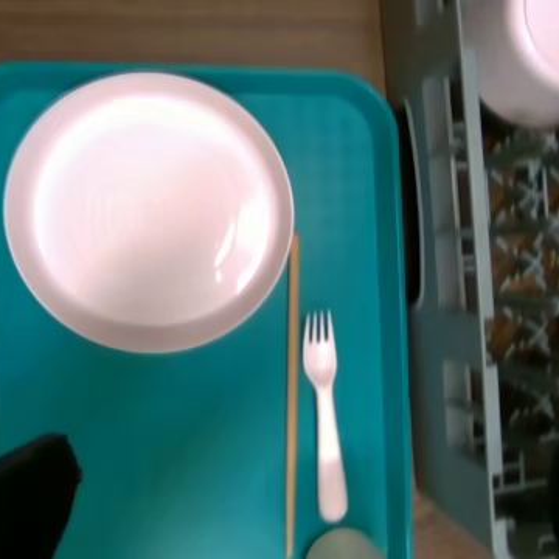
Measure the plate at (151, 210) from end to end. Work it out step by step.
Actual size ≈ 18.6 cm
Opposite edges: (5, 212), (292, 212)
Size in the image = 292 - 5 = 287 px
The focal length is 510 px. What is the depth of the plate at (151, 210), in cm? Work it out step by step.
Distance from the camera = focal length × actual size / size in the image = 510 × 18.6 / 287 = 33.1 cm
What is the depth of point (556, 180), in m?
0.40
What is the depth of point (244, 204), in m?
0.36
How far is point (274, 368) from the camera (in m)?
0.37
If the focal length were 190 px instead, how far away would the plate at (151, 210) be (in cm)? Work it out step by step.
Distance from the camera = focal length × actual size / size in the image = 190 × 18.6 / 287 = 12.3 cm
